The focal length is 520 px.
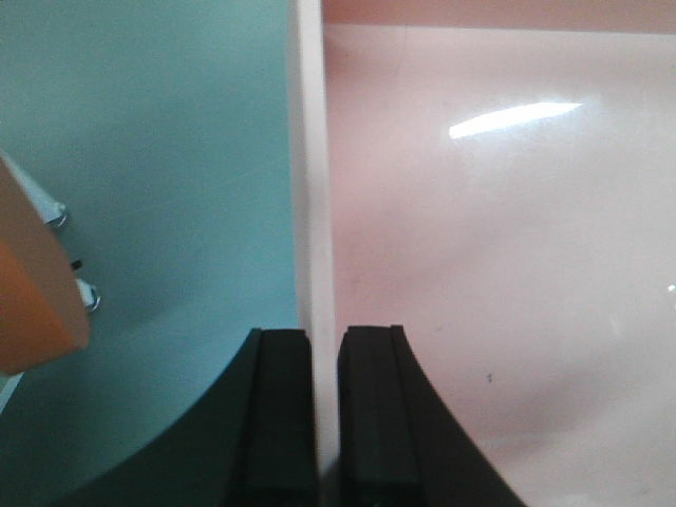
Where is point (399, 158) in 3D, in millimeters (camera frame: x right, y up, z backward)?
(25, 24, -179)

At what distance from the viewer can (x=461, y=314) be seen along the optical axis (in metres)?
0.18

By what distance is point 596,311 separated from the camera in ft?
0.62

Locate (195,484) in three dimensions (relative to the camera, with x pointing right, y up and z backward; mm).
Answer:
(-16, -31, -64)

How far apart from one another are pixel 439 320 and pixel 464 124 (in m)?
0.07

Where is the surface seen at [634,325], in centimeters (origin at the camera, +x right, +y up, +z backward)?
(11.4, -3.5, -19.5)

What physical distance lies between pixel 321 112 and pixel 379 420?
0.210 ft

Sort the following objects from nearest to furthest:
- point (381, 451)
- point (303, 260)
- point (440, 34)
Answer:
point (381, 451) < point (303, 260) < point (440, 34)

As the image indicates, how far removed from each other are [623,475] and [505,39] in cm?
17.4

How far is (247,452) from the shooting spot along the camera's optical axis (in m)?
0.08

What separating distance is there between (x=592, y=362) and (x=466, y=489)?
145mm

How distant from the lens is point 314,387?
94mm

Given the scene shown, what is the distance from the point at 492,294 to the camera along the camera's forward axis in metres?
0.18

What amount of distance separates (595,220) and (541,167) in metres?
0.03

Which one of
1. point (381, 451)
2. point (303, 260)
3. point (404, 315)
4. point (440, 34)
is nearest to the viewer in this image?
point (381, 451)

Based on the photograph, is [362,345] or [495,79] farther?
[495,79]

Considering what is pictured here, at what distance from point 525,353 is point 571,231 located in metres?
0.05

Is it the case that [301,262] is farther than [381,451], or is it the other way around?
[301,262]

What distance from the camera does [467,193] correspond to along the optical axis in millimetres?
180

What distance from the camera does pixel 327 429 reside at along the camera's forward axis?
0.283 feet

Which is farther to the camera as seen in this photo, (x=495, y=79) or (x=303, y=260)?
(x=495, y=79)

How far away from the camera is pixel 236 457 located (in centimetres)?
7.0

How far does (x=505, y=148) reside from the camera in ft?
0.60
